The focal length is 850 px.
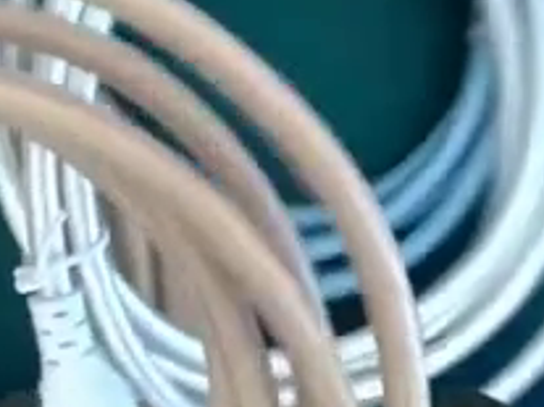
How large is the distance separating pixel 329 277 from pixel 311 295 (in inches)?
2.21

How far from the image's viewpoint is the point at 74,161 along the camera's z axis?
141 millimetres

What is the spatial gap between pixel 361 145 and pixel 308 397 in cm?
9.6

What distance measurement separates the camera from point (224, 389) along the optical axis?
153 millimetres

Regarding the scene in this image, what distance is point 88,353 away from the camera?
170 millimetres

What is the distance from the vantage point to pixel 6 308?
21.8 centimetres

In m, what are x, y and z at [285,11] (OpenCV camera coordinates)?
(0.002, -0.047, 0.218)

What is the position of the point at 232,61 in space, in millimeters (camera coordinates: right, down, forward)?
(-7, -23, 144)

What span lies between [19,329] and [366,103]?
10.8 centimetres

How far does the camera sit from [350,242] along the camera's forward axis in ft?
0.48

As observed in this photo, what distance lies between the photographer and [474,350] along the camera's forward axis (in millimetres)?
219

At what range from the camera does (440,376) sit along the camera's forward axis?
21.5 cm

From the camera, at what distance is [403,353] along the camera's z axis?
14.6cm

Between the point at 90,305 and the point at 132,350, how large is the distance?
0.01 m

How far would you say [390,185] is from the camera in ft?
0.73

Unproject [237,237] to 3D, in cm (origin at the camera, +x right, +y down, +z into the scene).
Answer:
(-0.6, 0.6, 14.3)
